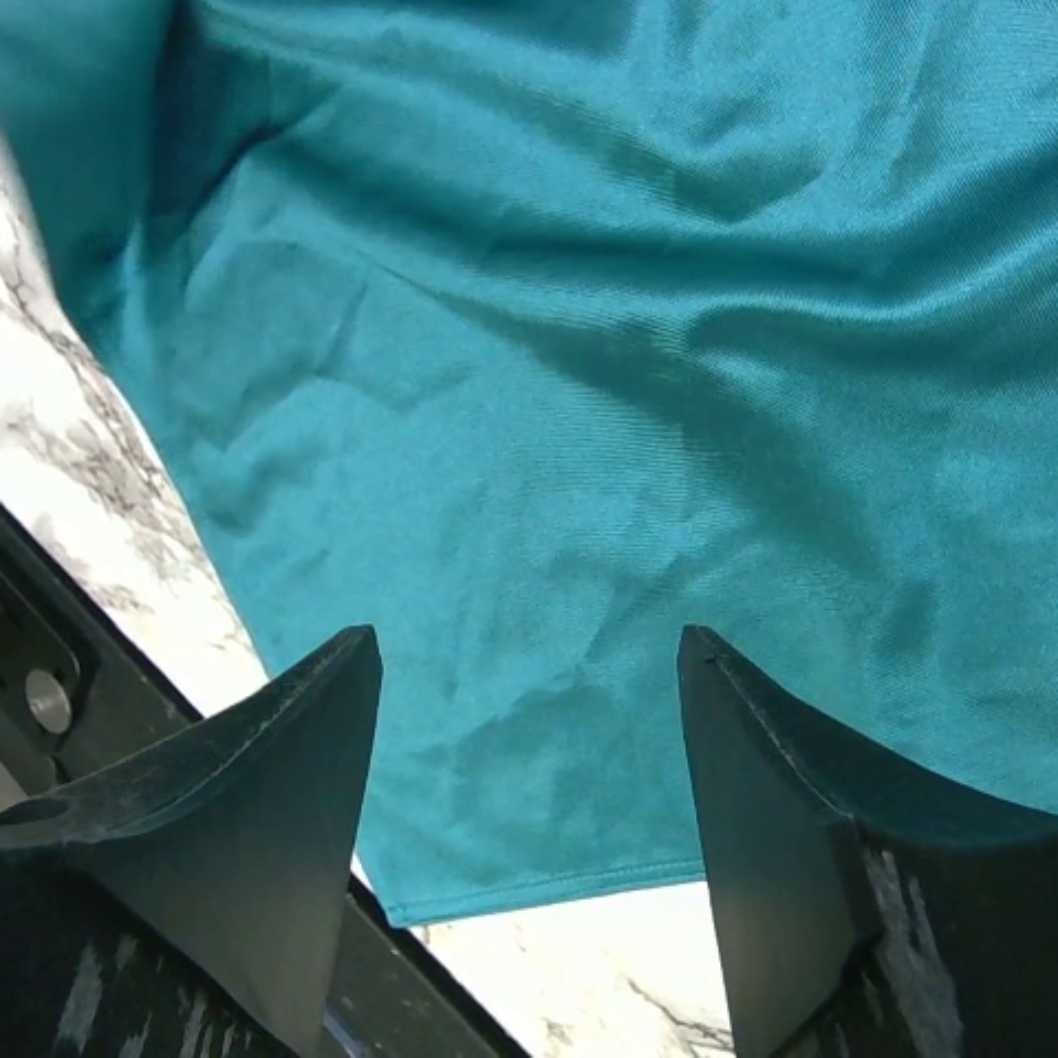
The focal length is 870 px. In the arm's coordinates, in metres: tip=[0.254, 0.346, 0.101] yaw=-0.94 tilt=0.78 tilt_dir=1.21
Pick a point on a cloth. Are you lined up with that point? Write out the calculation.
Cloth: at (543, 336)
Spot straight below the gripper: (696, 540)
Gap right in the picture ~ -0.042 m
Gap up in the picture ~ 0.051 m
Picture right, in the arm's axes = (cos(yaw), sin(yaw)) = (cos(-0.94), sin(-0.94)) = (0.590, -0.808)
Picture up, in the arm's axes = (-sin(yaw), cos(yaw)) = (0.808, 0.590)
Move = gap right * picture right + gap up * picture up = -0.042 * (0.590, -0.808) + 0.051 * (0.808, 0.590) = (0.016, 0.064) m
New position = tip + move = (0.254, 0.346) + (0.016, 0.064) = (0.270, 0.410) m
Length of the move = sqrt(0.016**2 + 0.064**2) = 0.066 m
Lined up (within 0.02 m)? 0.066 >= 0.02, so no
